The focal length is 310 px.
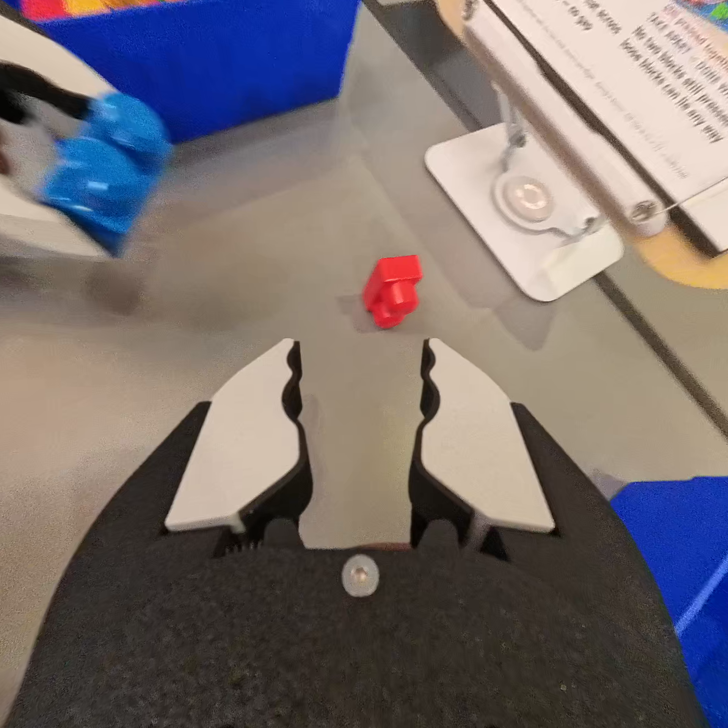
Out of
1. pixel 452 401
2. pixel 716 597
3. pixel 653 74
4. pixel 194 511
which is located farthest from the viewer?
pixel 716 597

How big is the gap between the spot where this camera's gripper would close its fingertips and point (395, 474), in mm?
143

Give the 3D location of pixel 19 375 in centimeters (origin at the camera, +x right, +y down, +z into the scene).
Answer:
(-24.5, 0.8, 21.7)

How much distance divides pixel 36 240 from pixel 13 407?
0.144 metres

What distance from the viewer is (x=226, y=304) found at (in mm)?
261

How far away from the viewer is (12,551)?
0.616 ft

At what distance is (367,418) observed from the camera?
0.254 metres

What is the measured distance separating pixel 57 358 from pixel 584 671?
1.041 ft

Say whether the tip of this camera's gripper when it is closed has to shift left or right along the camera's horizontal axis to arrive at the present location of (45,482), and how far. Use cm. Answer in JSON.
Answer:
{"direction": "left", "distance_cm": 20.9}

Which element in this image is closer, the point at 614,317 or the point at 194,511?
the point at 194,511

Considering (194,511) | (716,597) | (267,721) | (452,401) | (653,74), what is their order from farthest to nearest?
1. (716,597)
2. (653,74)
3. (452,401)
4. (194,511)
5. (267,721)

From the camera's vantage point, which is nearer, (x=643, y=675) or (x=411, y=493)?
(x=643, y=675)

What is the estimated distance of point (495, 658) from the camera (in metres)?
0.041

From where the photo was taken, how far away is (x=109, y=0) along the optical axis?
0.295 metres

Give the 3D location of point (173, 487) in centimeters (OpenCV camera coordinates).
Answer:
(-4.1, 2.7, 6.7)

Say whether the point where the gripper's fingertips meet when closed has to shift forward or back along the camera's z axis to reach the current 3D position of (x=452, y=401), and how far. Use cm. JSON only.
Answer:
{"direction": "back", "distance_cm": 5.2}

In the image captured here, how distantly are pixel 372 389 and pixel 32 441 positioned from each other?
0.240 meters

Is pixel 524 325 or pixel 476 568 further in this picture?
pixel 524 325

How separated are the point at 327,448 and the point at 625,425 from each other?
0.949 feet

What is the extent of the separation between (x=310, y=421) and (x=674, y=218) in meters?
0.281

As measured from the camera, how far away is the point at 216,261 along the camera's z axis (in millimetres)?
271

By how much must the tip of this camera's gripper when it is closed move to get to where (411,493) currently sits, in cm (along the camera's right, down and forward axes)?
(1.3, 4.3, -6.5)

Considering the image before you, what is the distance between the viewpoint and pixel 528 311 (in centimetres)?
31.7

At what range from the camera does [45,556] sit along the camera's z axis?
19.0 centimetres

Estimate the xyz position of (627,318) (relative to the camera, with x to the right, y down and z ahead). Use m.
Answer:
(0.292, -0.050, 0.338)

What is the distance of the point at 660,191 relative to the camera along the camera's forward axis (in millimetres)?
192

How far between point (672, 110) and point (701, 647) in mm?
395
